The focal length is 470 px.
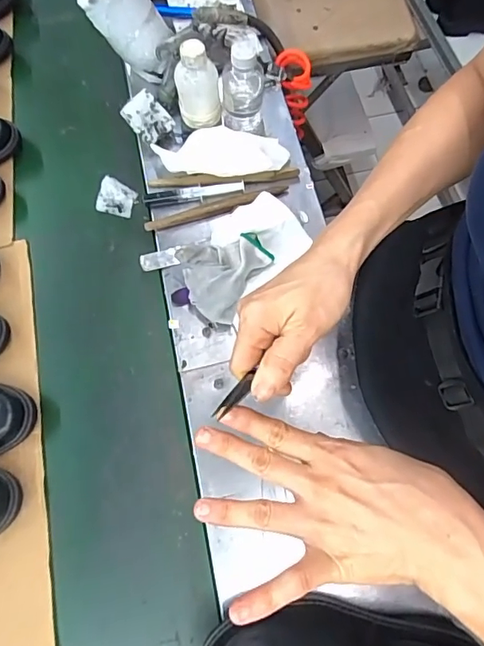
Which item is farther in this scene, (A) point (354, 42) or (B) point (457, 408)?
(A) point (354, 42)

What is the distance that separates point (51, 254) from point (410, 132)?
516 millimetres

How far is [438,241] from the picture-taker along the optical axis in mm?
387

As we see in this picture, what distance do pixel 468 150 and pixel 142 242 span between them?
43.5cm

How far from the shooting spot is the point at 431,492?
0.280m

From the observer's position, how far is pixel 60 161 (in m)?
0.714

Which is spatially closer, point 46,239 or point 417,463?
point 417,463

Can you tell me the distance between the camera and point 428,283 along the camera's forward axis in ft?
1.232

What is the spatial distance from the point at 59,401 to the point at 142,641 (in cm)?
27.9

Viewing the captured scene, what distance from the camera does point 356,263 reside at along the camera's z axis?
329mm

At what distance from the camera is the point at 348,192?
1348 mm

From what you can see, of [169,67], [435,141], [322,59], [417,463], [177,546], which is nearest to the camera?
[417,463]

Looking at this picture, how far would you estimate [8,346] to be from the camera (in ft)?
2.087

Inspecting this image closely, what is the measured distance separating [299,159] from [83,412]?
0.450 m

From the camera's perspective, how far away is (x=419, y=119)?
35.9 cm

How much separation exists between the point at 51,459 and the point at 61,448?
1.6cm

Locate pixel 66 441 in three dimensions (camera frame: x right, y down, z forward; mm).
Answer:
(-215, 135, 623)

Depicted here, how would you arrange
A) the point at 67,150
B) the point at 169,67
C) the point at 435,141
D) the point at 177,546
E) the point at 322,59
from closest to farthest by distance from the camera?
the point at 435,141 < the point at 177,546 < the point at 169,67 < the point at 67,150 < the point at 322,59

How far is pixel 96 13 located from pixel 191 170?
244 mm

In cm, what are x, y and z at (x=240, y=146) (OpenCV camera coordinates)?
(0.0, -25.5, 63.2)

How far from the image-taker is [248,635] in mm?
501

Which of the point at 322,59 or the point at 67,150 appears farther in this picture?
the point at 322,59

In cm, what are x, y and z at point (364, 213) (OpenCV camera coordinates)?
(9.0, -8.4, 33.2)
